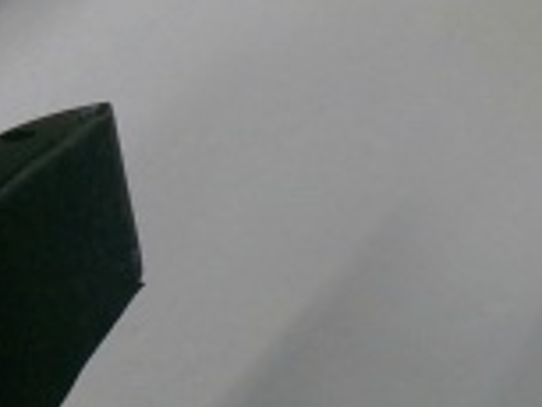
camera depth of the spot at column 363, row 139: 14.5 centimetres
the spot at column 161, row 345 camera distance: 13.8 centimetres
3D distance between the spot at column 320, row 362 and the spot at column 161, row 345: 2.8 centimetres
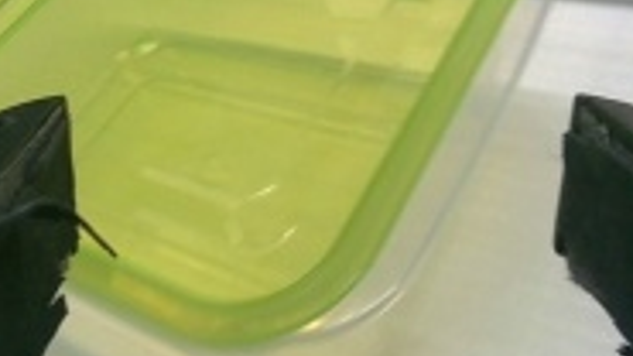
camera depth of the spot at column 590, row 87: 18.1 centimetres
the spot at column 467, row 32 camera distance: 13.2 centimetres
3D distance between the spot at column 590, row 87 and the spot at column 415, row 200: 8.5 centimetres
